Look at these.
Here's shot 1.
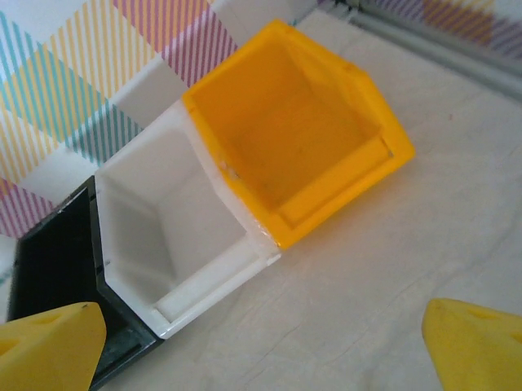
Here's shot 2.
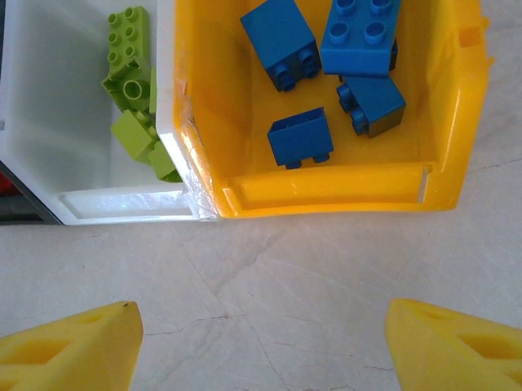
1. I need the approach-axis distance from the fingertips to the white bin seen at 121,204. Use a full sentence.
Depth-wise, along the approach, the white bin seen at 121,204 lies in front of the fingers by 108 millimeters.
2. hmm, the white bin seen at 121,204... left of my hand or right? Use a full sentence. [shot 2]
Relative to the end effector, the white bin seen at 121,204 falls on the left.
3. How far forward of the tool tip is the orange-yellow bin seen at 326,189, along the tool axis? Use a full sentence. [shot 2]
The gripper's remaining advance to be level with the orange-yellow bin seen at 326,189 is 75 millimeters.
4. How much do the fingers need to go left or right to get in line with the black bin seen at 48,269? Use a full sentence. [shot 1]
The lateral shift required before the jaws line up with the black bin seen at 48,269 is 210 millimeters left.
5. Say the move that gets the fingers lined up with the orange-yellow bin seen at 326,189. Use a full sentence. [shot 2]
In the plane perpendicular to the gripper's axis, the tool must move to align with the orange-yellow bin seen at 326,189 by 32 millimeters right and 6 millimeters up.
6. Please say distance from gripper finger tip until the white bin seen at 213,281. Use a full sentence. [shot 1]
The gap from the gripper tips to the white bin seen at 213,281 is around 158 millimeters.
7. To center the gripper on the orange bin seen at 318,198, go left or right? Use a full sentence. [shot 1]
Relative to the gripper, the orange bin seen at 318,198 is on the right.
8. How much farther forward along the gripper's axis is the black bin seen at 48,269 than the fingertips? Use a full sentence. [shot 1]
The approach depth from the fingertips to the black bin seen at 48,269 is about 183 millimeters.
